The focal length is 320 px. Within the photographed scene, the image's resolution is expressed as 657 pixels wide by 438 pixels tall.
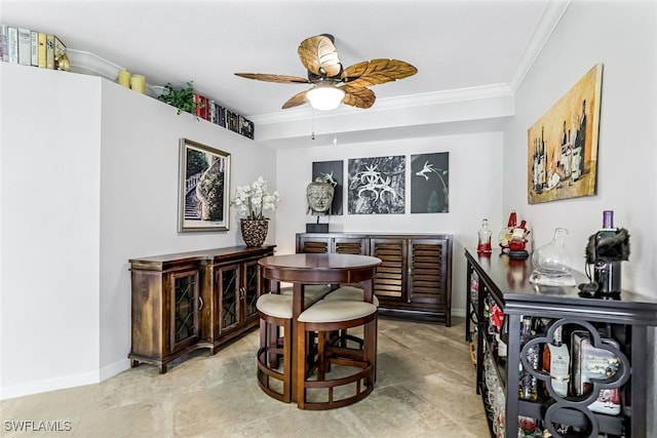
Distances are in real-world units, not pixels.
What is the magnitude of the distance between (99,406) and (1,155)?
1789 mm

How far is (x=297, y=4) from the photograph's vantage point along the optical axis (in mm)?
2012

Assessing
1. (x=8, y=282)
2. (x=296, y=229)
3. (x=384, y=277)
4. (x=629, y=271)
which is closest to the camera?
(x=629, y=271)

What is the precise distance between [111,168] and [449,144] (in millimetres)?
3606

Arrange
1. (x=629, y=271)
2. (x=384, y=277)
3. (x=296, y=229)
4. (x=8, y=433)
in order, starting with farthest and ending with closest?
(x=296, y=229) > (x=384, y=277) > (x=8, y=433) > (x=629, y=271)

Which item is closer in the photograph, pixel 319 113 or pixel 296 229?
pixel 319 113

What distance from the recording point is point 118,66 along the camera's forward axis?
2.77m

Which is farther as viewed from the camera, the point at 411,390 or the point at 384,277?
the point at 384,277

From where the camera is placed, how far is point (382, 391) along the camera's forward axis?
88.8 inches

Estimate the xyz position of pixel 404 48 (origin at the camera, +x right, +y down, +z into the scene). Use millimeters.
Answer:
(603, -1343, 2551)

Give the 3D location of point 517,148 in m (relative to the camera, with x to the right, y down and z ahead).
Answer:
(1.82, -0.68, 3.11)

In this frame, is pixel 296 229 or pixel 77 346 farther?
pixel 296 229

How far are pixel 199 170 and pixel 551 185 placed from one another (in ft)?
10.2

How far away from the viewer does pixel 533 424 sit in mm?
1422

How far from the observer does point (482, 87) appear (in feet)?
10.7

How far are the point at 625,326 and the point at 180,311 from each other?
111 inches

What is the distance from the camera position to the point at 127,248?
266cm

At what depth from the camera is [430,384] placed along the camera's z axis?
92.6 inches

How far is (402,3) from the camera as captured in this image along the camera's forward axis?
78.5 inches

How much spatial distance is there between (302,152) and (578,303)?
162 inches

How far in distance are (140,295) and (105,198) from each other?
81cm

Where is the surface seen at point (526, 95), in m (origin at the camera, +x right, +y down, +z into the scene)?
(1.71, -1.07, 2.80)

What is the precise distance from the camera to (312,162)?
4742 millimetres
